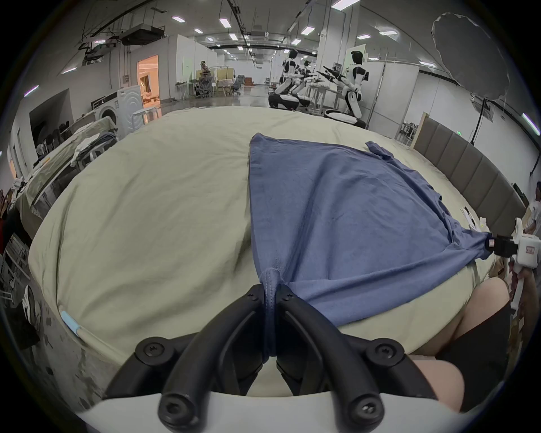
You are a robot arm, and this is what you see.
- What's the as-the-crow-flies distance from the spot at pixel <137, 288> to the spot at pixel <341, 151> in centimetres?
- 51.5 centimeters
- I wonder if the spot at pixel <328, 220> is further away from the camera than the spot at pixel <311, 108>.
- no
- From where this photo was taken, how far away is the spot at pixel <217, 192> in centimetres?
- 23.9 centimeters
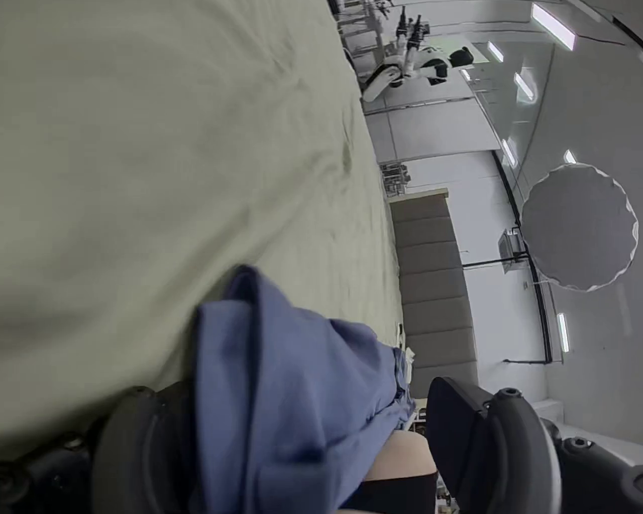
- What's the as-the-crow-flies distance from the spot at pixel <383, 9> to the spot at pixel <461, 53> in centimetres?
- 247.6 centimeters
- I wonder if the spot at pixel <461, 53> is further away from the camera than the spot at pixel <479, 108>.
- no
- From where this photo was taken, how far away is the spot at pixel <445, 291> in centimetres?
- 133.8 centimeters
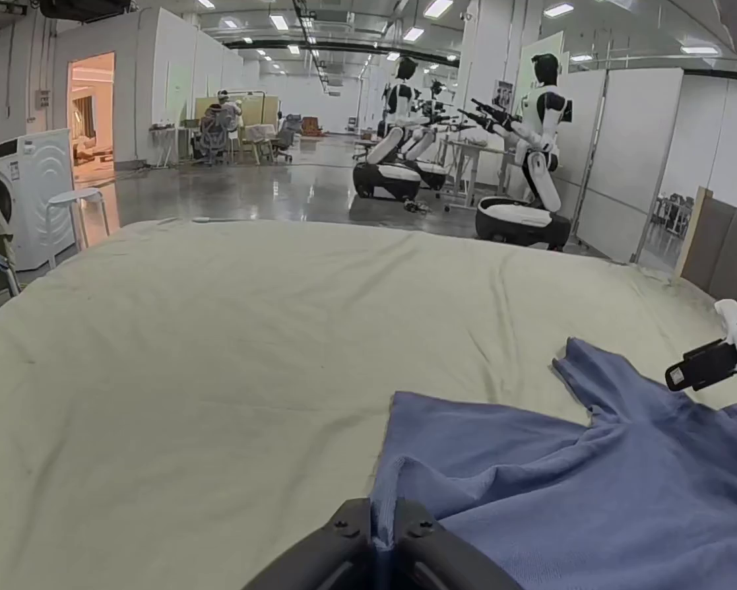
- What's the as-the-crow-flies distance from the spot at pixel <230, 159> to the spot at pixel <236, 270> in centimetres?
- 667.6 centimeters
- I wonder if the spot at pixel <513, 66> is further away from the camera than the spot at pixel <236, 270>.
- yes
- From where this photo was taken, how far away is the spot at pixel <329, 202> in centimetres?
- 375.1 centimeters
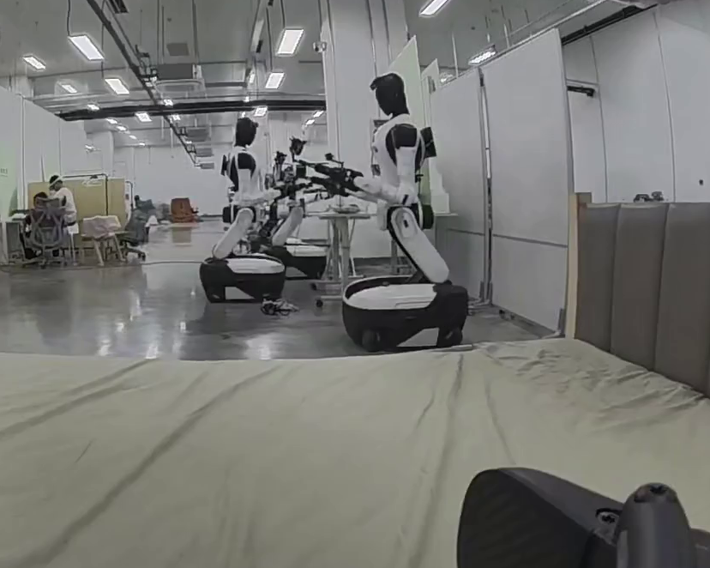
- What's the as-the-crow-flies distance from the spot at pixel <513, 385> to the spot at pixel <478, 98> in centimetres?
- 307.3 centimeters
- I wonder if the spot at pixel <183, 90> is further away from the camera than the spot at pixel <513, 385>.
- yes
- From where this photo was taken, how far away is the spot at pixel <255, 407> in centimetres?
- 83.0 centimeters
